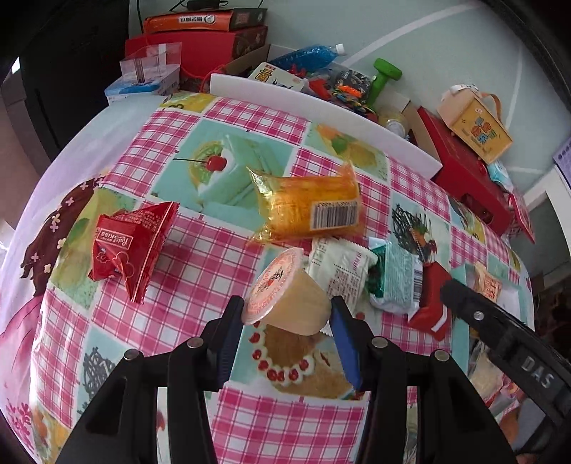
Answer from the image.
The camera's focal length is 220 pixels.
The camera sees the spot at (406, 129) at a depth of 36 centimetres.
Of the spot at (272, 339) and the spot at (161, 171), nearest the camera position is the spot at (272, 339).
The actual distance between the spot at (331, 401) and the spot at (337, 409) is close to 1 centimetre.
From the viewpoint of this photo, the spot at (337, 409) is 14 centimetres away.
Looking at the spot at (325, 338) and the spot at (233, 373), the camera sits closer to the spot at (233, 373).
